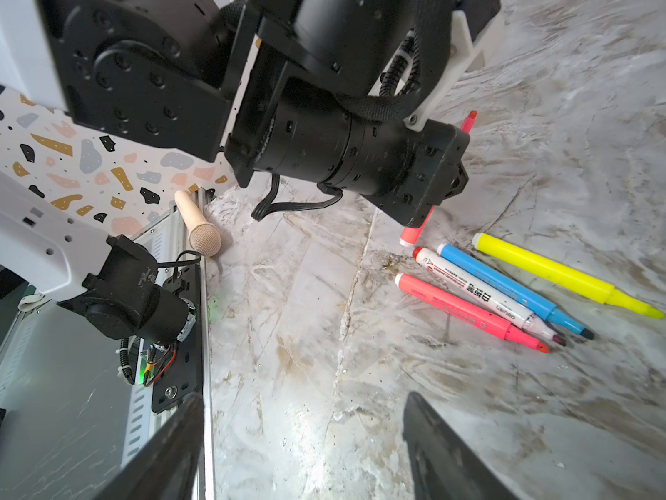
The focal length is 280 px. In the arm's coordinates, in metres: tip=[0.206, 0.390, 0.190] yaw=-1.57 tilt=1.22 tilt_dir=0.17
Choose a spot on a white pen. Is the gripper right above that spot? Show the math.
White pen: at (480, 292)
Going straight down, the gripper lands at: (401, 466)
Gap right in the image ≈ 0.093 m
Gap up in the image ≈ 0.106 m
Image right, in the arm's axes = (cos(yaw), sin(yaw)) = (cos(-1.57), sin(-1.57)) = (0.001, -1.000)
Image up, in the arm's axes = (-sin(yaw), cos(yaw)) = (1.000, 0.001)
Move = gap right × image right + gap up × image up = 0.093 × (0.001, -1.000) + 0.106 × (1.000, 0.001) = (0.106, -0.093) m
New position = tip + move = (0.206, 0.390) + (0.106, -0.093) = (0.312, 0.297) m
Distance to move = √(0.106² + (-0.093)²) = 0.141 m
Lined up (within 0.02 m)? 0.141 ≥ 0.02, so no
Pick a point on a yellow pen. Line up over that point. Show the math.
Yellow pen: at (594, 288)
Going straight down, the gripper lands at: (401, 466)
Gap right in the image ≈ 0.164 m
Gap up in the image ≈ 0.092 m
Image right, in the arm's axes = (cos(yaw), sin(yaw)) = (cos(-1.57), sin(-1.57)) = (0.001, -1.000)
Image up, in the arm's axes = (-sin(yaw), cos(yaw)) = (1.000, 0.001)
Move = gap right × image right + gap up × image up = 0.164 × (0.001, -1.000) + 0.092 × (1.000, 0.001) = (0.092, -0.164) m
New position = tip + move = (0.206, 0.390) + (0.092, -0.164) = (0.298, 0.226) m
Distance to move = √(0.092² + (-0.164)²) = 0.188 m
Lined up before moving (within 0.02 m)? 0.188 ≥ 0.02, so no
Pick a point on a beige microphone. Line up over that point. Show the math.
Beige microphone: at (203, 233)
Going straight down, the gripper lands at: (401, 466)
Gap right in the image ≈ -0.233 m
Gap up in the image ≈ 0.279 m
Image right, in the arm's axes = (cos(yaw), sin(yaw)) = (cos(-1.57), sin(-1.57)) = (0.001, -1.000)
Image up, in the arm's axes = (-sin(yaw), cos(yaw)) = (1.000, 0.001)
Move = gap right × image right + gap up × image up = -0.233 × (0.001, -1.000) + 0.279 × (1.000, 0.001) = (0.279, 0.233) m
New position = tip + move = (0.206, 0.390) + (0.279, 0.233) = (0.485, 0.623) m
Distance to move = √(0.279² + 0.233²) = 0.363 m
Lined up before moving (within 0.02 m)? 0.363 ≥ 0.02, so no
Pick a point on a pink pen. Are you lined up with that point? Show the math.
Pink pen: at (433, 296)
Going straight down, the gripper lands at: (401, 466)
Gap right in the image ≈ 0.057 m
Gap up in the image ≈ 0.114 m
Image right, in the arm's axes = (cos(yaw), sin(yaw)) = (cos(-1.57), sin(-1.57)) = (0.001, -1.000)
Image up, in the arm's axes = (-sin(yaw), cos(yaw)) = (1.000, 0.001)
Move = gap right × image right + gap up × image up = 0.057 × (0.001, -1.000) + 0.114 × (1.000, 0.001) = (0.114, -0.057) m
New position = tip + move = (0.206, 0.390) + (0.114, -0.057) = (0.320, 0.333) m
Distance to move = √(0.114² + (-0.057)²) = 0.127 m
Lined up (within 0.02 m)? 0.127 ≥ 0.02, so no
